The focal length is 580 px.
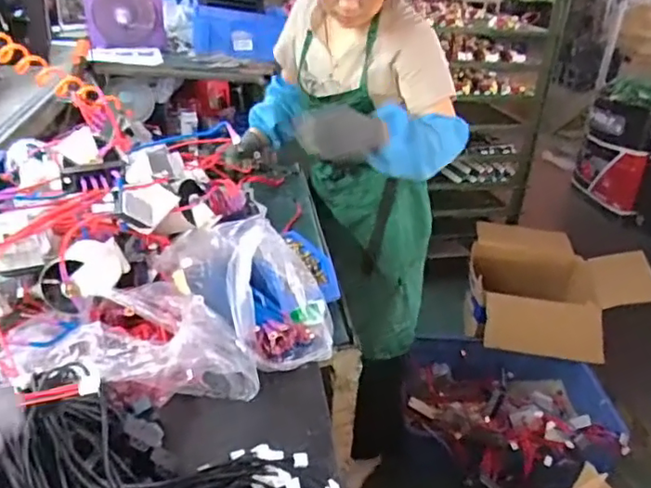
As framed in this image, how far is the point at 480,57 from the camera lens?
7.472 ft

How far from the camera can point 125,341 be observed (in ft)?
2.281

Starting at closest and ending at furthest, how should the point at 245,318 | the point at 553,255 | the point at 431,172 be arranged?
the point at 245,318 < the point at 431,172 < the point at 553,255

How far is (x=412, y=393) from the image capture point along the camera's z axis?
1.716 meters

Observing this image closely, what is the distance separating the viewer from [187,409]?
0.722 metres

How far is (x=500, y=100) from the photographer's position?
237.3 cm

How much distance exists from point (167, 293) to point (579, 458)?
126.9cm

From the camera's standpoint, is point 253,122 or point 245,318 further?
point 253,122

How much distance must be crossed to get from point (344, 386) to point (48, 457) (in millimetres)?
461

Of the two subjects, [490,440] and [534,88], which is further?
[534,88]

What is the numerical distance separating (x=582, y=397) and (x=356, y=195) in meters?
1.090

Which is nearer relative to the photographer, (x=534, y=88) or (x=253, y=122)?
(x=253, y=122)

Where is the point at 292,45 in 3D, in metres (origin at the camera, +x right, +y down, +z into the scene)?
(-0.076, -0.458, 1.338)

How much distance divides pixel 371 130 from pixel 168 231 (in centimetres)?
39.1

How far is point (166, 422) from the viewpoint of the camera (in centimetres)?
70.8

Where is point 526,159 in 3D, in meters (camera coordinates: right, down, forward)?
(0.867, -0.368, 2.444)

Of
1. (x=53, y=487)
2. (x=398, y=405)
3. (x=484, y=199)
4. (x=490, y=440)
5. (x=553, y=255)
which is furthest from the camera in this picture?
(x=484, y=199)

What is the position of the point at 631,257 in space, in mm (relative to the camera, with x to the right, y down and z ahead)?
(1113, 49, 2032)

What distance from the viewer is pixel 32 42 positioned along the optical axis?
232.7 centimetres

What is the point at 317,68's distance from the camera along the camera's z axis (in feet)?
4.162

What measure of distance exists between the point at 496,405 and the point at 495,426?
10.3 centimetres

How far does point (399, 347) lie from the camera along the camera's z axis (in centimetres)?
140.9

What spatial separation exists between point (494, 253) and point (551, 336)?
1.435 ft
